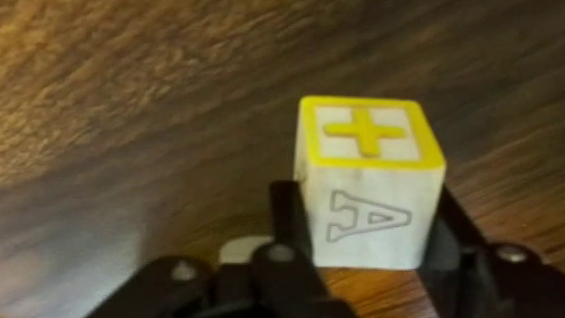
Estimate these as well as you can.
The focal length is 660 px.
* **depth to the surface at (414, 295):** 28.6 centimeters.
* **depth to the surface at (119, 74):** 20.2 centimeters.
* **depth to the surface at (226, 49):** 20.1 centimeters.
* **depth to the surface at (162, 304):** 10.8 centimeters.
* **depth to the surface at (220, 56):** 20.2 centimeters.
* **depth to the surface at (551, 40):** 21.1 centimeters.
